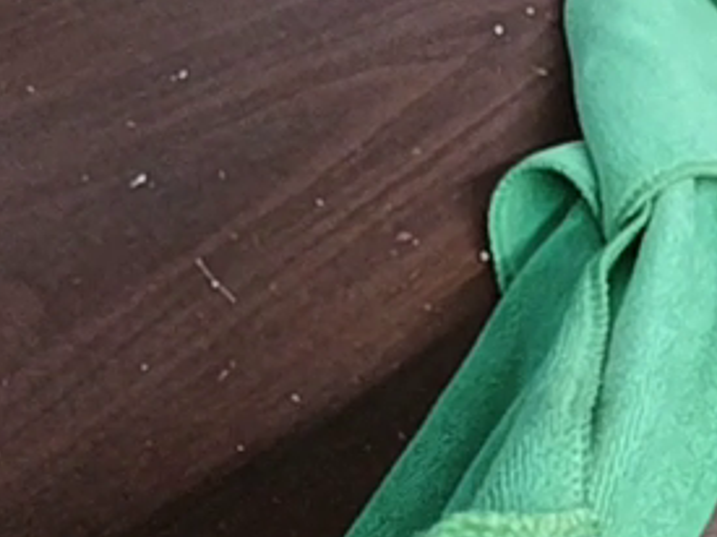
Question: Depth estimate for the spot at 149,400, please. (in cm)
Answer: 24.6 cm.

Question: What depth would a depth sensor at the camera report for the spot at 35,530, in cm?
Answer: 22.1 cm.

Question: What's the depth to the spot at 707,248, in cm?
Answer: 27.5 cm.

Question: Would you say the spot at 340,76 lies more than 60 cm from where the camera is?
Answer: No.

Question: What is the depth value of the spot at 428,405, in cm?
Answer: 26.1 cm.

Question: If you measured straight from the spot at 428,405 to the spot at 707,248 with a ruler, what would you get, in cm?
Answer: 10.6 cm.

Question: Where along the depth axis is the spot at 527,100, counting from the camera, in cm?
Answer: 33.0 cm.

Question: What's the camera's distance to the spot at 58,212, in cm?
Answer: 27.0 cm.

